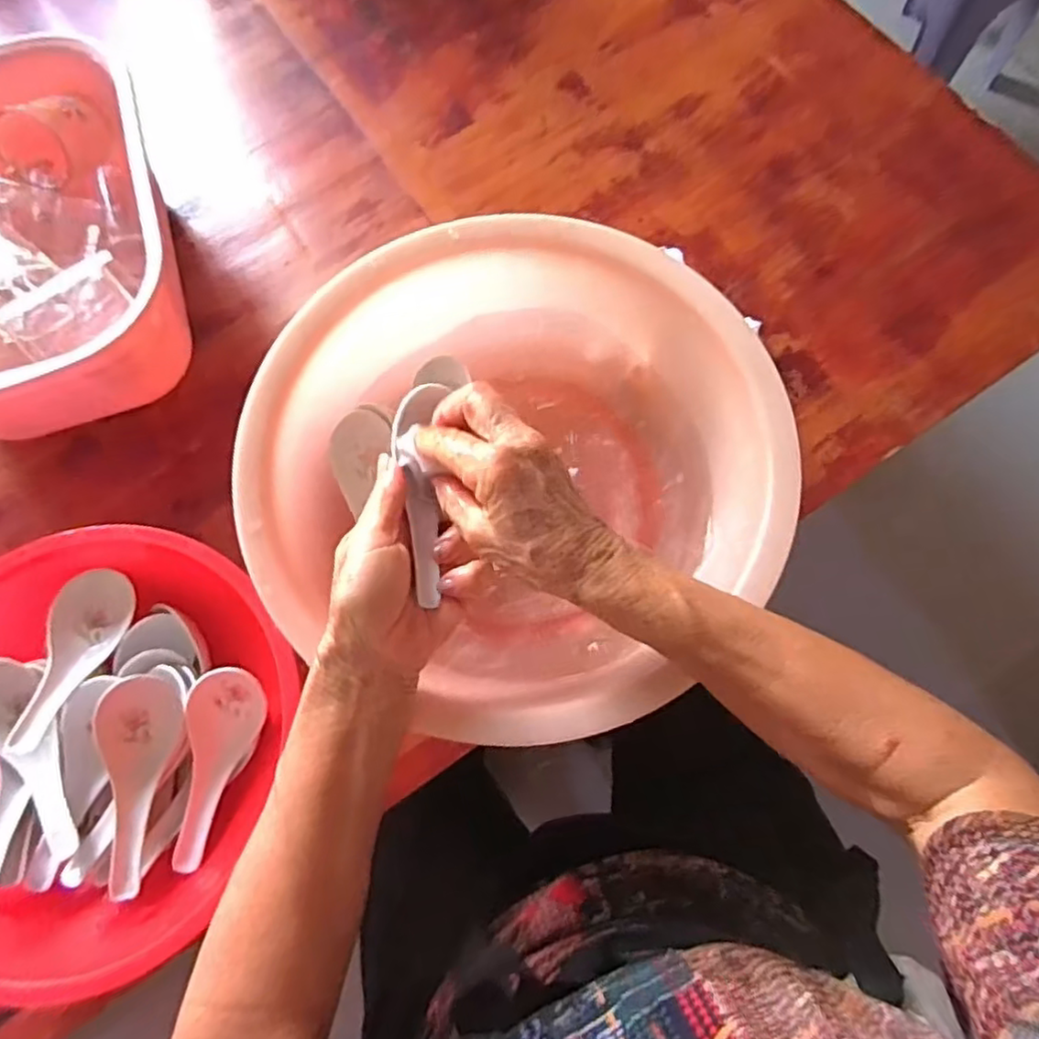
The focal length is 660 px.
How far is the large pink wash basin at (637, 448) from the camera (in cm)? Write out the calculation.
Edge pixels: (233, 480), (801, 480)
Actual size ≈ 37.7 cm
Size in pixels = 801 − 233 = 568 px
Distance from the camera = focal length × actual size ÷ size in pixels = 660 × 37.7 ÷ 568 = 43.8 cm
